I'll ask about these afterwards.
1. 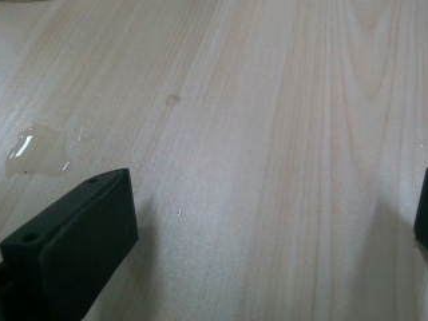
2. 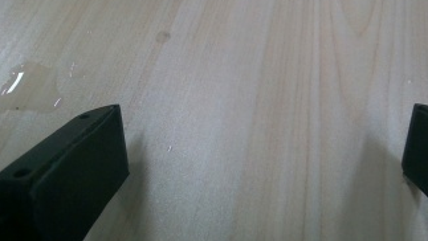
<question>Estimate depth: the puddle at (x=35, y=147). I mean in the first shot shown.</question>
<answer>4.3 in</answer>
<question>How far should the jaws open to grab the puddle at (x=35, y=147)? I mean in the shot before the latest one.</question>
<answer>0.8 in</answer>
